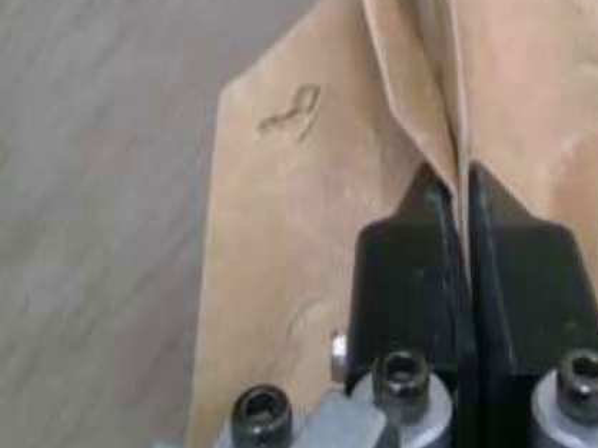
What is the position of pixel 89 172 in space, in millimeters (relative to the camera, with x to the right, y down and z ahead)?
(-62, -12, 218)

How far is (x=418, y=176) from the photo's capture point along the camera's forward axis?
0.140 m

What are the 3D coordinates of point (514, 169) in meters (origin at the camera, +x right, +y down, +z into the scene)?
(0.044, -0.008, 0.140)

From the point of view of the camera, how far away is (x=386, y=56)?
0.141 m

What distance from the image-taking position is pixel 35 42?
0.736ft

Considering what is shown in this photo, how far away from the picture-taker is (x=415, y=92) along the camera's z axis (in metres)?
0.141

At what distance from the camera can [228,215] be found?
159 mm

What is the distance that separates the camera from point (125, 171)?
0.218 meters

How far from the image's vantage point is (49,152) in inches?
8.64

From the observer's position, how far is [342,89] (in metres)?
0.155

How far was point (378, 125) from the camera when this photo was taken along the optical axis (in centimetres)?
15.1

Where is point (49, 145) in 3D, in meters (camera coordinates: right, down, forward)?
(-0.074, -0.018, 0.220)
